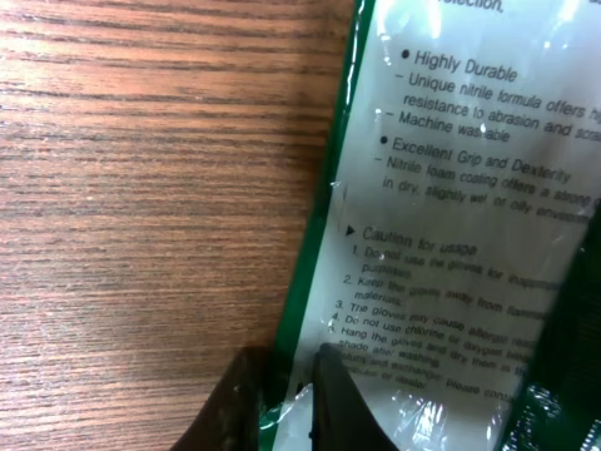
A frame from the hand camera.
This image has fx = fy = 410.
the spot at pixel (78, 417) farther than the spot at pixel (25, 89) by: 21 millimeters
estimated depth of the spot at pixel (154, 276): 87 millimeters
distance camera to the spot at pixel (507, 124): 86 millimeters
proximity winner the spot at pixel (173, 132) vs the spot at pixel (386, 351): The spot at pixel (173, 132)
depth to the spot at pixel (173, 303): 89 millimeters
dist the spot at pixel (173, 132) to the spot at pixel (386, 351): 70 millimeters
